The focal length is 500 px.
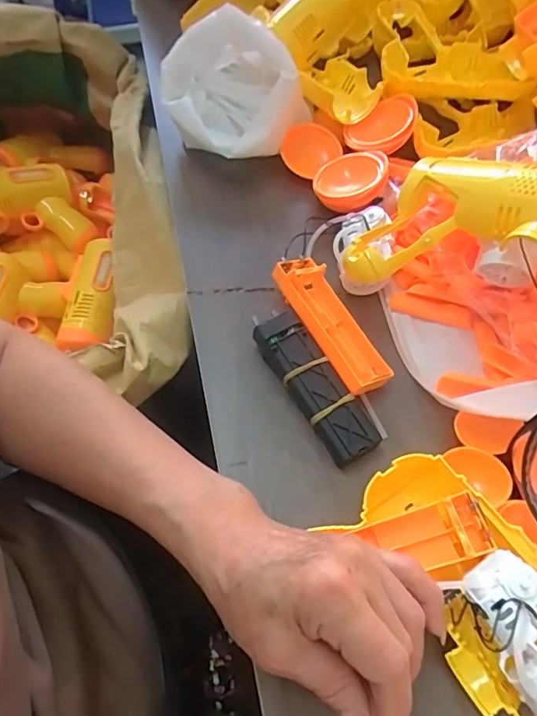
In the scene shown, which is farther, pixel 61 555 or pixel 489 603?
pixel 61 555

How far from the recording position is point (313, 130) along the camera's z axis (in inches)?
17.37

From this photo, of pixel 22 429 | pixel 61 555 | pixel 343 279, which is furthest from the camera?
pixel 343 279

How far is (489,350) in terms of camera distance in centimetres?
35.3

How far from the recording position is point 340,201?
40.2 centimetres

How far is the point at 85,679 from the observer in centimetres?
28.0

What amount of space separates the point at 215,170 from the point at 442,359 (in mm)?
256

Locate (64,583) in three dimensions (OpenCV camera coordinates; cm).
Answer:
(-12.5, 13.8, 30.5)

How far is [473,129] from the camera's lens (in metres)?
0.457

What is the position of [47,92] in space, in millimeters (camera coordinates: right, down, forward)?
(-281, -336, 646)

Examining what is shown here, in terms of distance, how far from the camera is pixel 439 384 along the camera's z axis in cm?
34.0

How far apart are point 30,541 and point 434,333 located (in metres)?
0.305

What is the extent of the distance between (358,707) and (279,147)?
15.82 inches

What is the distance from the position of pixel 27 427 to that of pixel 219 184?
26.8 centimetres

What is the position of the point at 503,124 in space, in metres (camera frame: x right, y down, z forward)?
(0.213, -0.212, 0.464)

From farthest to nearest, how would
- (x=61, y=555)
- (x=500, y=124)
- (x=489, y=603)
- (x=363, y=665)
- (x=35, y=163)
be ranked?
1. (x=35, y=163)
2. (x=500, y=124)
3. (x=61, y=555)
4. (x=489, y=603)
5. (x=363, y=665)

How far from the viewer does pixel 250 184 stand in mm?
443

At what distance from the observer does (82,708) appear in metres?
0.271

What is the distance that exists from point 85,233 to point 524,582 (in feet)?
1.875

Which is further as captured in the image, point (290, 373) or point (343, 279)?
point (343, 279)

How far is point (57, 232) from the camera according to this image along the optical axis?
0.617m

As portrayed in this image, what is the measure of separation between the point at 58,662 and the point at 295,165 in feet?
1.285

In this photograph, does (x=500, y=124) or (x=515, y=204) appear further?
(x=500, y=124)
